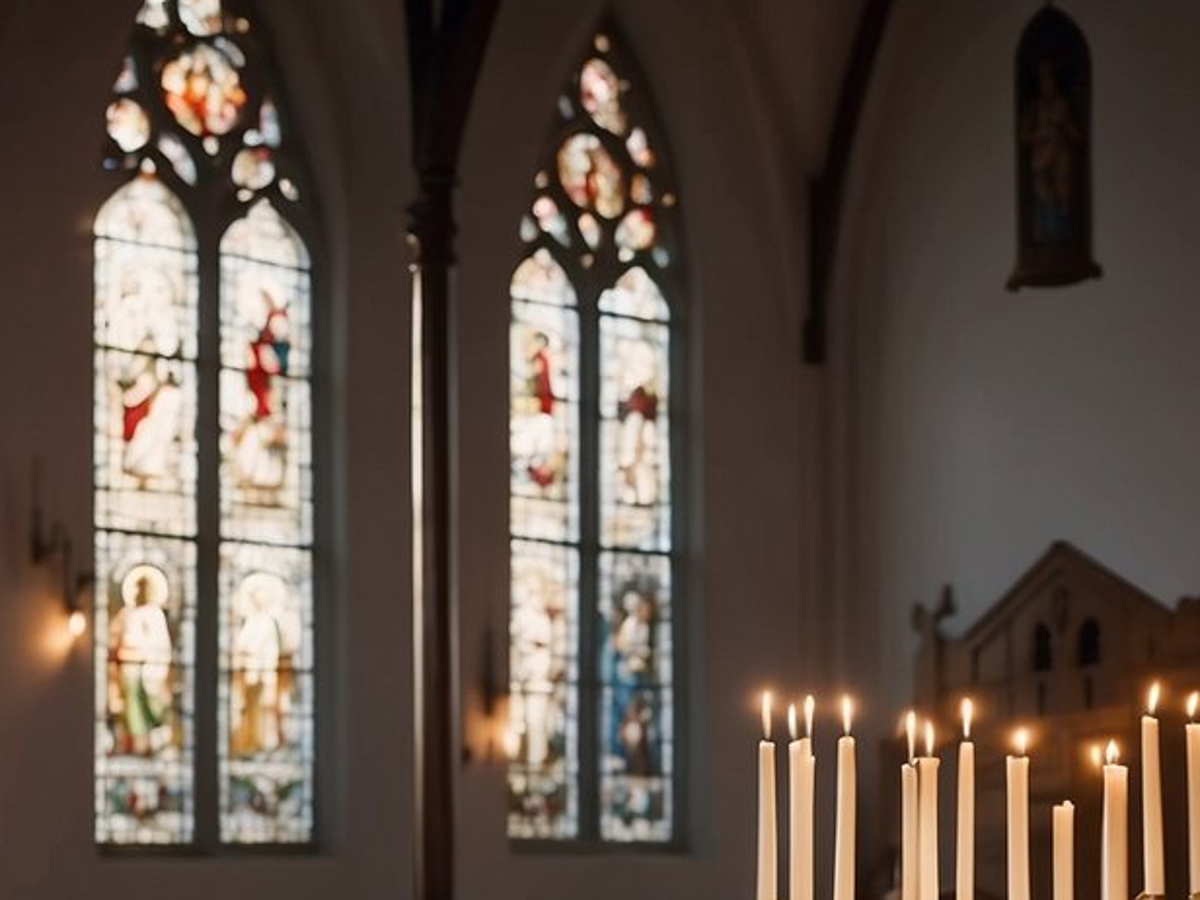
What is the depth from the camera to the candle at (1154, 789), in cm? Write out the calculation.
Opposite edges: (1150, 683), (1153, 899)
Real span across the line of sight ≈ 31.7 cm
Span in pixels = sqrt((1153 - 1150)^2 + (899 - 683)^2) = 216 px
Focal length ≈ 2560 px
Depth = focal length * real span / span in pixels = 2560 * 31.7 / 216 = 375.7 cm
